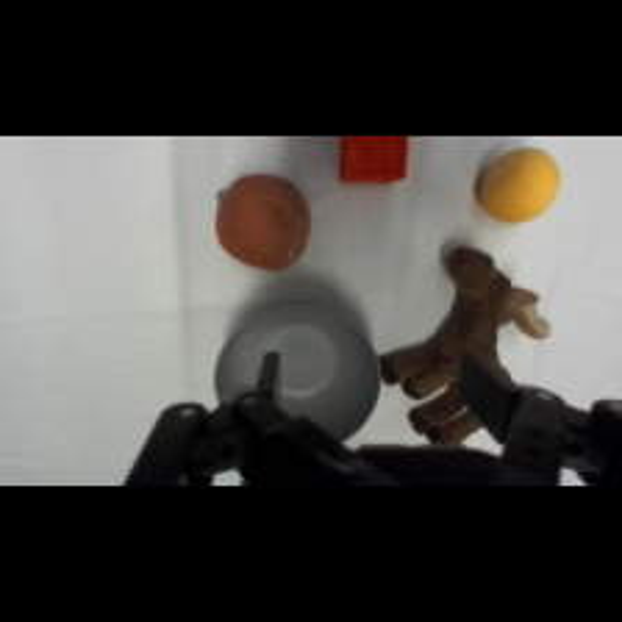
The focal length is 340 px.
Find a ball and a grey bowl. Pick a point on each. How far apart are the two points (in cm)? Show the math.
Ball: pixel (523, 184), depth ~ 30.8 cm
Grey bowl: pixel (329, 373), depth ~ 41.3 cm
Gap in the image plane ~ 25.8 cm
Depth gap = 41.3 - 30.8 = 10.5 cm
Distance = sqrt(gap in the image plane**2 + depth gap**2) = sqrt(25.8**2 + 10.5**2) = 27.9 cm
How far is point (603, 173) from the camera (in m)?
0.35
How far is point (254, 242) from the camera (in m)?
0.30
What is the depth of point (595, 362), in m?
0.42
